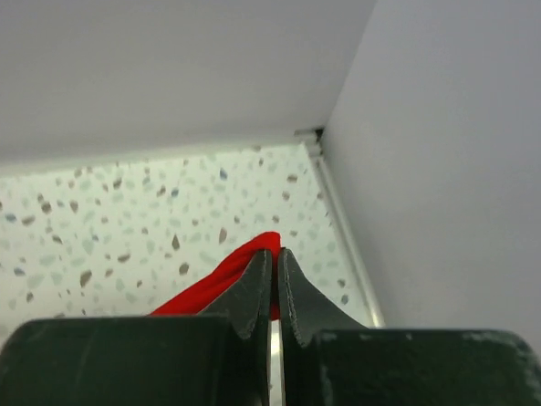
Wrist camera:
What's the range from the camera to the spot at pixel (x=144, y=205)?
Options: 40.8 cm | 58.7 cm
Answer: 58.7 cm
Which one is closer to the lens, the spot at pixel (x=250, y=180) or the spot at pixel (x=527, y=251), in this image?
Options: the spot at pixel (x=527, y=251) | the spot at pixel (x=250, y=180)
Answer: the spot at pixel (x=527, y=251)
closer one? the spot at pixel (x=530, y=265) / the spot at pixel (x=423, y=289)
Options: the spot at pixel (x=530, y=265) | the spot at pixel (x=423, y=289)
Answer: the spot at pixel (x=530, y=265)
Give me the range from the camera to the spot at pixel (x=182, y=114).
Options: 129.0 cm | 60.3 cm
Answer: 60.3 cm
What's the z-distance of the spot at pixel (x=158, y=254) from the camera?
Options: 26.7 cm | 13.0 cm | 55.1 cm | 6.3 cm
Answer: 55.1 cm
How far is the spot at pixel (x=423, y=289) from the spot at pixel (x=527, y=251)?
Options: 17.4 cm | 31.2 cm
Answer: 17.4 cm
